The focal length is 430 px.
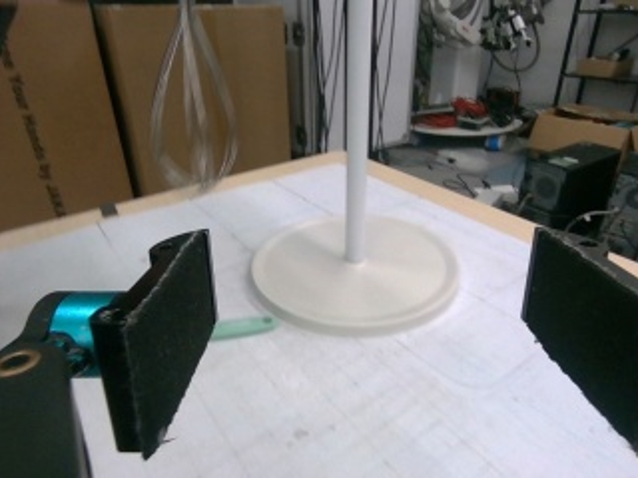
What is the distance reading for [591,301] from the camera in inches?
3.08

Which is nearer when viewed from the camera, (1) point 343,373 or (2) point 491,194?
(1) point 343,373

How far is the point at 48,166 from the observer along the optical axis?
163.1 cm

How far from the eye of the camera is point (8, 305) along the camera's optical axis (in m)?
0.408

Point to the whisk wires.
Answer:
(192, 98)

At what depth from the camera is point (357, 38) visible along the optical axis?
332 millimetres

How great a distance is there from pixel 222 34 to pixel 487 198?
4.357 ft

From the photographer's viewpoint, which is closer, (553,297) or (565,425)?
(553,297)

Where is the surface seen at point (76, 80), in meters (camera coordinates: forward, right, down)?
(1.570, -0.877, -0.575)

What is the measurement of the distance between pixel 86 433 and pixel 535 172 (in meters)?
1.710

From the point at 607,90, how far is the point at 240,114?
2517 mm

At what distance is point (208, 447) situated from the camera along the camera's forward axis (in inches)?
10.71

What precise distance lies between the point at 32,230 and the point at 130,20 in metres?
1.284

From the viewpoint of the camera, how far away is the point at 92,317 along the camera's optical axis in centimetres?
6.7

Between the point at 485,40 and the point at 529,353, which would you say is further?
the point at 485,40

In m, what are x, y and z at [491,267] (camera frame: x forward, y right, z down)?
(0.441, 0.177, 0.030)

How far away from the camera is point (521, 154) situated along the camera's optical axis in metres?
2.772

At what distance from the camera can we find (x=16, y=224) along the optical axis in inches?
65.04
